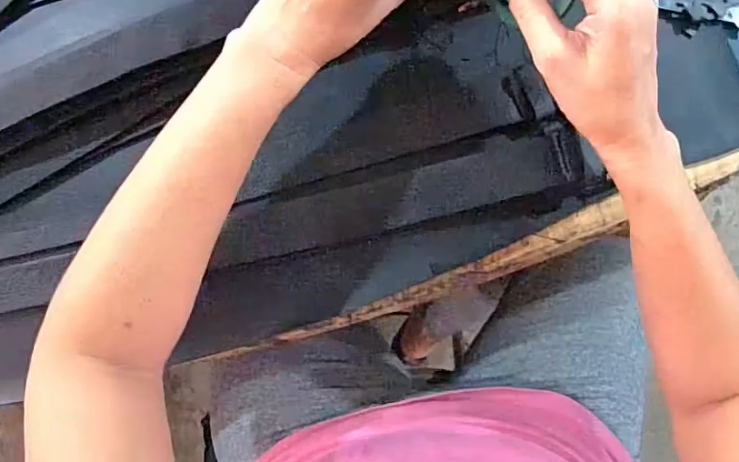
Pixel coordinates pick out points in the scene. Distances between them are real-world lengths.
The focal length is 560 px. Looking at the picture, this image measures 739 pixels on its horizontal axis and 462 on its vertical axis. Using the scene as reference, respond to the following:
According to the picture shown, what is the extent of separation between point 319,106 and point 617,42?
20.0 cm

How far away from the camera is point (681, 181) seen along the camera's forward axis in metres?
0.277

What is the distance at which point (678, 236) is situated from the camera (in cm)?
27.6

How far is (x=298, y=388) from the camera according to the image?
1.450 feet

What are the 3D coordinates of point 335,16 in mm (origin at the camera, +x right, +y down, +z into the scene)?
(-19, -106, 266)

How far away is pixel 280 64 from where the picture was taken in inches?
10.78

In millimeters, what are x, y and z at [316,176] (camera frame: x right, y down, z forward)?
(-35, -36, 368)

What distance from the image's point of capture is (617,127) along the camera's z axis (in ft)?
0.857

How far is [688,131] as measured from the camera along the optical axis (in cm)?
36.7

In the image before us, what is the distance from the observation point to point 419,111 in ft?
1.192

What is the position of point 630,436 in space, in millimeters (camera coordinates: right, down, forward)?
(224, 193, 439)

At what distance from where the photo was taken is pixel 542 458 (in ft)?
1.167

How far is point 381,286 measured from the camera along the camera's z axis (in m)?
0.375
